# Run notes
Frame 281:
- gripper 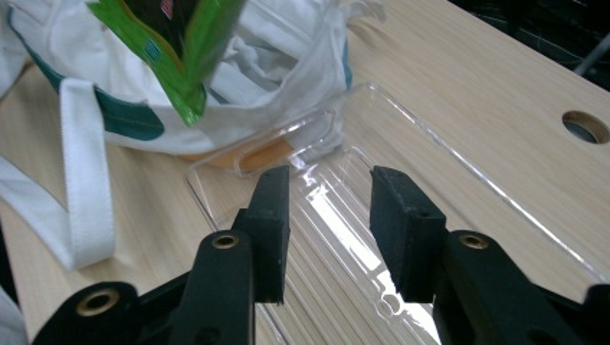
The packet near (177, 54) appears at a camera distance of 157 millimetres.
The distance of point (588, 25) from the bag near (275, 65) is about 1984 millimetres.
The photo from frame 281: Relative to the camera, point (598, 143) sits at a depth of 332 millimetres.
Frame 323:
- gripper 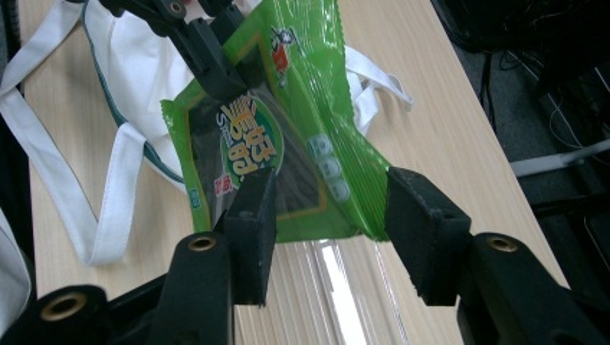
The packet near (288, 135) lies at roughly 142 millimetres from the camera.
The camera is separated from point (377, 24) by 500 millimetres.
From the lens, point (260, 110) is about 152 millimetres away.
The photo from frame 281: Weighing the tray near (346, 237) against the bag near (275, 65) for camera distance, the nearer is the tray.
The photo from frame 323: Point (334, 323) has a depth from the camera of 325 millimetres.
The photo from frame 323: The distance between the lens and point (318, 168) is 130 millimetres.
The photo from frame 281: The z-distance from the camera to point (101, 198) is 202 millimetres.
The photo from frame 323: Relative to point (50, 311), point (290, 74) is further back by 76 millimetres.
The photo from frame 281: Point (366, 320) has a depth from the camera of 216 millimetres.
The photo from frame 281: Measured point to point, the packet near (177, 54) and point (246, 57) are 186 millimetres apart.
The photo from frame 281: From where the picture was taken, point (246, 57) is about 331 millimetres away.
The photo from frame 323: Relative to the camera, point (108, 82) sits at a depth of 297 millimetres.
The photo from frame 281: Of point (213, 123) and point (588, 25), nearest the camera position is point (213, 123).
